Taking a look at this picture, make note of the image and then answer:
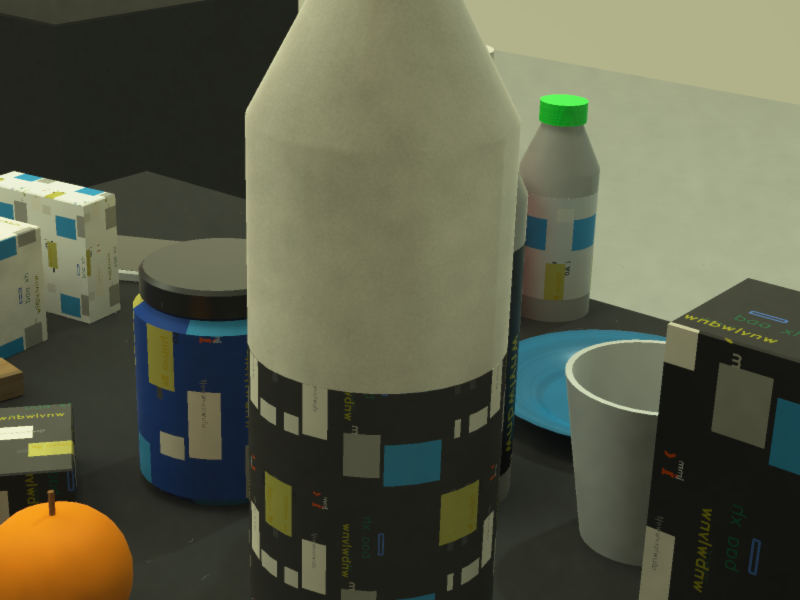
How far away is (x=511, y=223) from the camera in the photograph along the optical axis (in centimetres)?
45.4

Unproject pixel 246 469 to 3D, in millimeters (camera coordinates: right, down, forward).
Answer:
(-72, 80, 673)

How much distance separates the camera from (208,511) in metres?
0.678

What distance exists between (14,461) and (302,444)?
0.806 feet

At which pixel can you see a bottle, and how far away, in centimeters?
[559,212], 88.5 centimeters

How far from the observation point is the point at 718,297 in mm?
525

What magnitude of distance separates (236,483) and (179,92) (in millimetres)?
2146

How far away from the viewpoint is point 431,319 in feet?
1.434

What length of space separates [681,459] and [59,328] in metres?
0.483

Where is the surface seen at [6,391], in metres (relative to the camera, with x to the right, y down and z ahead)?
(-0.215, 0.050, 0.780)

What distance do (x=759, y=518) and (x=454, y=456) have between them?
0.118 metres

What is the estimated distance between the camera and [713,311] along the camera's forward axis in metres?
0.511

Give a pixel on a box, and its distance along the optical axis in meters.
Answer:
(69, 242), 0.873 meters

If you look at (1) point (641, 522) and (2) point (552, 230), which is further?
(2) point (552, 230)

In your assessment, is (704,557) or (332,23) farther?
(704,557)

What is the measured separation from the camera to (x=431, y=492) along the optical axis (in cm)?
46.0

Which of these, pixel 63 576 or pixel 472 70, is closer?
pixel 472 70

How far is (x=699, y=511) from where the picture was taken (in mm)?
514

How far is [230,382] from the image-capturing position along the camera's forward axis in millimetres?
654
